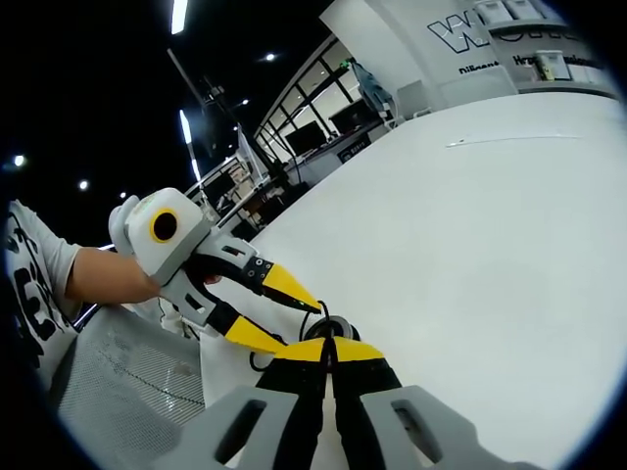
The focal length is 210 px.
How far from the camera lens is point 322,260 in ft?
0.89

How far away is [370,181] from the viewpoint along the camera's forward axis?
0.42 m

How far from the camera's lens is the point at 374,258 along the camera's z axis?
0.697 feet

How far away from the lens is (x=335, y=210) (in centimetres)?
40.4

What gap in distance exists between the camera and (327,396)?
0.11m

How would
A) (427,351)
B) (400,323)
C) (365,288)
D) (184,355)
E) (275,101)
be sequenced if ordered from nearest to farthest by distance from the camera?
(427,351) < (400,323) < (365,288) < (184,355) < (275,101)

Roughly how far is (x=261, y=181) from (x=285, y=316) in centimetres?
59.2

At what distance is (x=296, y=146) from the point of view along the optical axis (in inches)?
85.25

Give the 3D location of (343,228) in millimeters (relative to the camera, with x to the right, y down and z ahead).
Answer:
(31, -19, 316)

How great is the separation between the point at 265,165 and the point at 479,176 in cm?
73.4

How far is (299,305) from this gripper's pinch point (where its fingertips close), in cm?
3.3

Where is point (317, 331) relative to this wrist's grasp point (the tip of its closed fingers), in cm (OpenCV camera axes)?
(-0.8, 0.5, 1.9)

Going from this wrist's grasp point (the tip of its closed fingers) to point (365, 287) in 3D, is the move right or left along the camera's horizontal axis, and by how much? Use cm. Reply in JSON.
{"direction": "right", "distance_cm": 3.6}

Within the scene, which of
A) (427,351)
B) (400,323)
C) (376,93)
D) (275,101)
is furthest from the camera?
(275,101)

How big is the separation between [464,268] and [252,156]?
0.77 metres

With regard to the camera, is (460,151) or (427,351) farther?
(460,151)

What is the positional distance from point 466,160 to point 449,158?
46 millimetres

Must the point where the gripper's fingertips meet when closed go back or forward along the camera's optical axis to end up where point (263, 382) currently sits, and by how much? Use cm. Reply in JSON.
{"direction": "back", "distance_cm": 6.4}

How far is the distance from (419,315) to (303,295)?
0.09 metres

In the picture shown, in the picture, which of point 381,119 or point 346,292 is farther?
point 381,119

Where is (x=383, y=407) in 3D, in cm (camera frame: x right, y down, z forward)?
(1.8, 5.0, 4.6)

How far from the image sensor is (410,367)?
101mm

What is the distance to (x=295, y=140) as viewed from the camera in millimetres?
2150

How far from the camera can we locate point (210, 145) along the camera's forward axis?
30.06 inches

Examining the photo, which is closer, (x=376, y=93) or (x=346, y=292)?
(x=346, y=292)

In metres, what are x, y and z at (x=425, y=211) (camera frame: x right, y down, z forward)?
(0.121, -0.034, 0.222)

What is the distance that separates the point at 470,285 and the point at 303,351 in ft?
0.39
